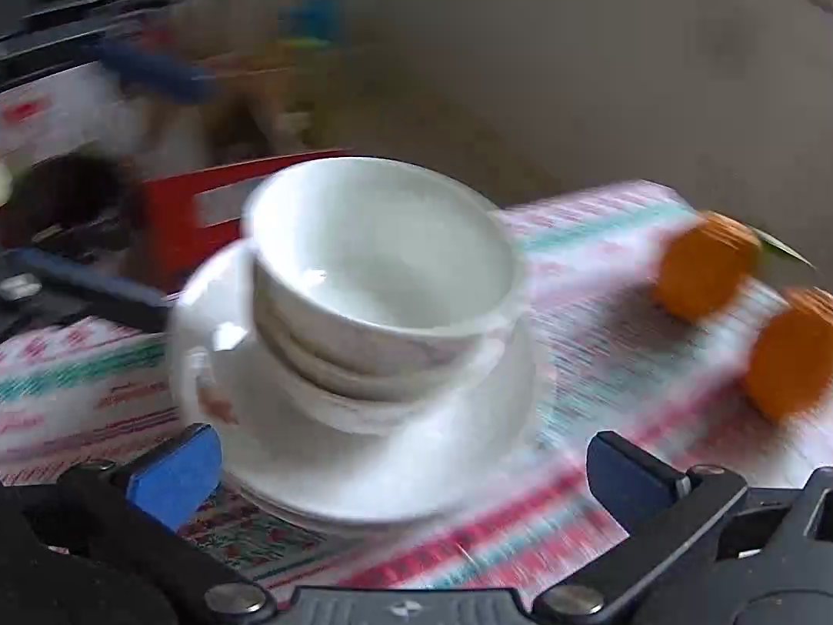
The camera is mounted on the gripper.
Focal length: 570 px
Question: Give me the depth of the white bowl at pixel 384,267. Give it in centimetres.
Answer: About 25.3 centimetres.

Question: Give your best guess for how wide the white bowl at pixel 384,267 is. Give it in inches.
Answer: It's about 4.0 inches across.

